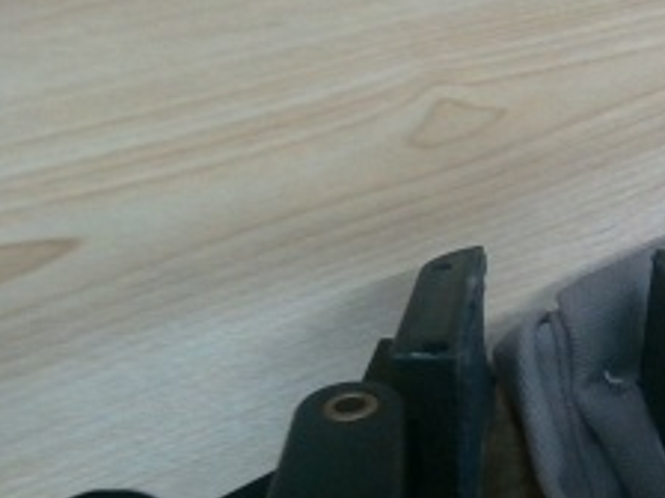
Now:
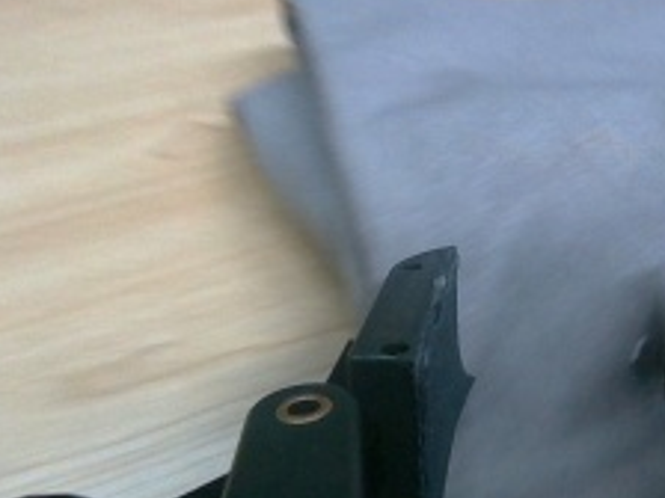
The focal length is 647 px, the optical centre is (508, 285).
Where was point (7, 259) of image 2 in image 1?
[276, 276]
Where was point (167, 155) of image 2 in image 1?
[426, 145]
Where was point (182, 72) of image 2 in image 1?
[427, 35]
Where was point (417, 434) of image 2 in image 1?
on the gripper
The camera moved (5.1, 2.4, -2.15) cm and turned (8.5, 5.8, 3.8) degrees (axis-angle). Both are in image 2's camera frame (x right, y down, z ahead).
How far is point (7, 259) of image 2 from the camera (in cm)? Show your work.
Match in image 1: (276, 276)
Lens distortion: small
With the camera's turn undone = (276, 276) rotated by (-8.5, -5.8, -3.8) degrees = (199, 393)
Shift in x = 199 - 7 = 192 px
Pixels from centre = 199 - 508 = -309 px
Depth = (focal length × move right - pixels from centre × move ahead) / shift = (647 × 5.1 - (-309) × (-2.15)) / 192 = (3299.7 - 664.35) / 192 = 2635.35 / 192 = 13.7 cm
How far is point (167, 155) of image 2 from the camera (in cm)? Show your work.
Match in image 1: (426, 145)
Lens distortion: small
With the camera's turn undone = (426, 145) rotated by (-8.5, -5.8, -3.8) degrees = (355, 249)
Shift in x = 355 - 167 = 188 px
Pixels from centre = 355 - 508 = -153 px
Depth = (focal length × move right - pixels from centre × move ahead) / shift = (647 × 5.1 - (-153) × (-2.15)) / 188 = (3299.7 - 328.95) / 188 = 2970.75 / 188 = 15.8 cm
